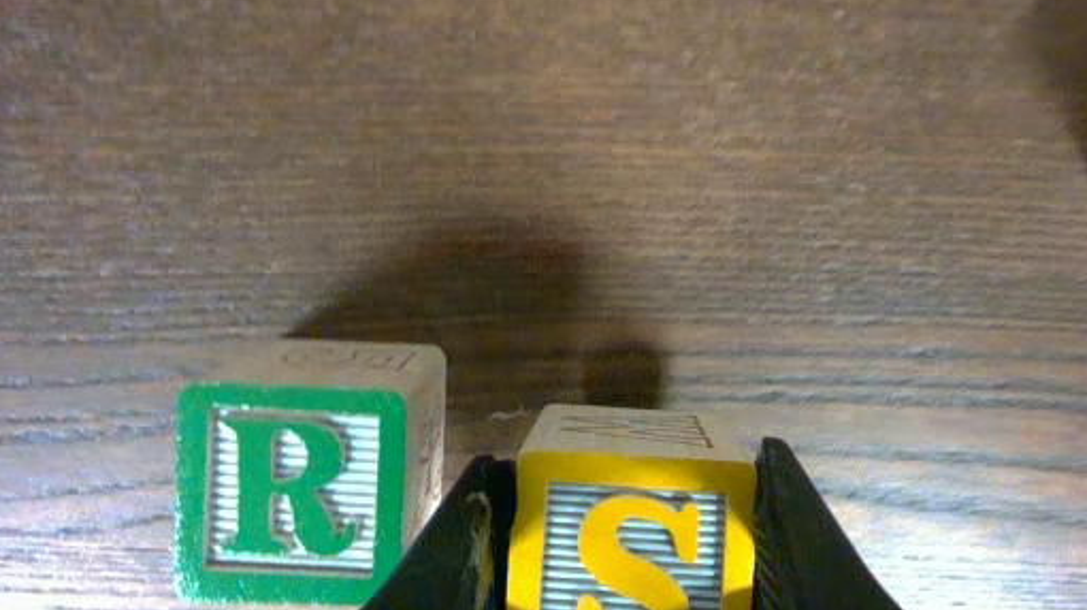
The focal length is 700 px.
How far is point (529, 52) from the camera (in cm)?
12.1
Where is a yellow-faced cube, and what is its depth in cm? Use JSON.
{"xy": [634, 542], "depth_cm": 8.0}
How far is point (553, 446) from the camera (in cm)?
8.3
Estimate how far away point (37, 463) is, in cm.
11.9
